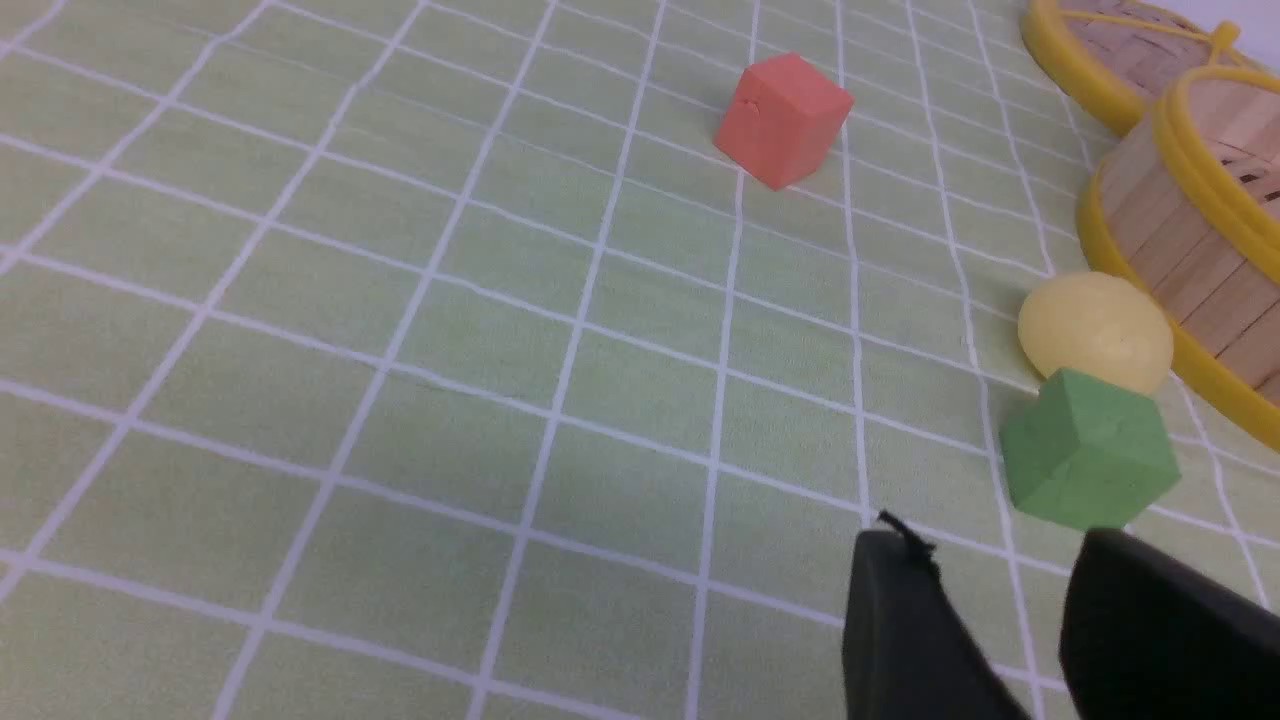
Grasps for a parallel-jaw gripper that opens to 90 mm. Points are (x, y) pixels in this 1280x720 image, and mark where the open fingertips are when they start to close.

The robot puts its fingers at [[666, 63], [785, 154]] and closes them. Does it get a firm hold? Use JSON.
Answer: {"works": false, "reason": "finger_hits_object"}

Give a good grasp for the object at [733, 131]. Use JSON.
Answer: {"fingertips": [[724, 101], [825, 181]]}

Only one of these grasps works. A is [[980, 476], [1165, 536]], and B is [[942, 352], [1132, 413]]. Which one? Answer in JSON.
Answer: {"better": "A", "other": "misses"}

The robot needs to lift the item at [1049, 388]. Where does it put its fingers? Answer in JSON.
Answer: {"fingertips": [[962, 448], [1169, 508]]}

